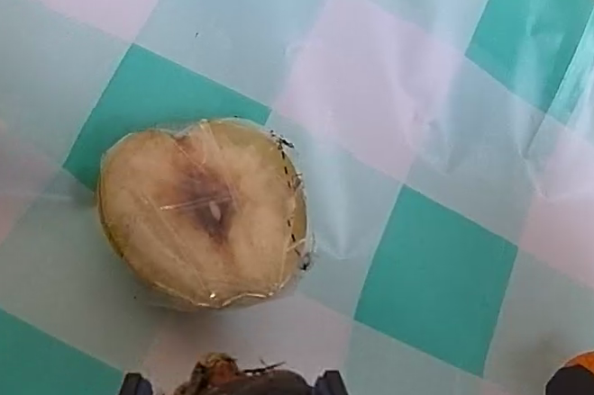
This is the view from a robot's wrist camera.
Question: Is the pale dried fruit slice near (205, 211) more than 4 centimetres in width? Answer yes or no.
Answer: yes

